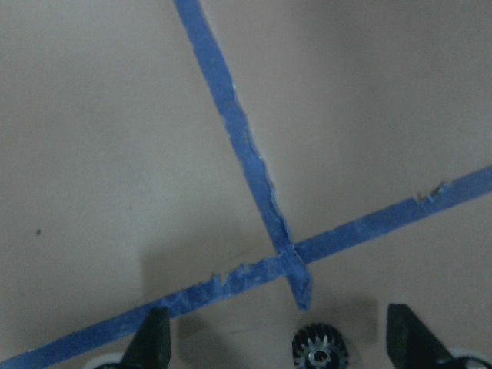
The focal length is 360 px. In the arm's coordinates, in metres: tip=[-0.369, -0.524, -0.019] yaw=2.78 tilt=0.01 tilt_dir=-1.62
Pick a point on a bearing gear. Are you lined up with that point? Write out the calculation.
Bearing gear: pixel (319, 350)
Spot straight below the gripper: (275, 313)
Offset right in the image: about 0.017 m
Offset up in the image: about -0.008 m
Image right, in the arm's axes = (cos(yaw), sin(yaw)) = (cos(2.78), sin(2.78)) = (-0.935, 0.354)
Image up, in the arm's axes = (-sin(yaw), cos(yaw)) = (-0.354, -0.935)
Move = offset right * image right + offset up * image up = 0.017 * (-0.935, 0.354) + (-0.008) * (-0.354, -0.935) = (-0.013, 0.013) m
Target = tip + move = (-0.369, -0.524) + (-0.013, 0.013) = (-0.382, -0.511) m
Distance to move = sqrt((-0.013)^2 + 0.013^2) = 0.018 m
Lined up (within 0.02 m)? 0.018 < 0.02, so yes
